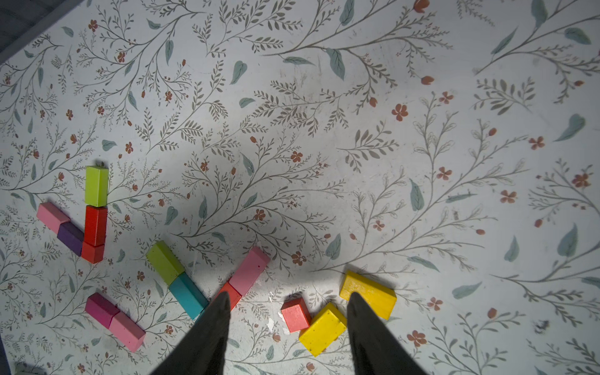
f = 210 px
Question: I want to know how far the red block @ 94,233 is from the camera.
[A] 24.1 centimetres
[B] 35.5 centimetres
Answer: B

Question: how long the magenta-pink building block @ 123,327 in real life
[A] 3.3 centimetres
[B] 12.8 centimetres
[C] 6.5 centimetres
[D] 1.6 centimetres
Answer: C

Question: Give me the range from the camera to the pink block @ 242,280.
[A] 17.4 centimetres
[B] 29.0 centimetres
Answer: B

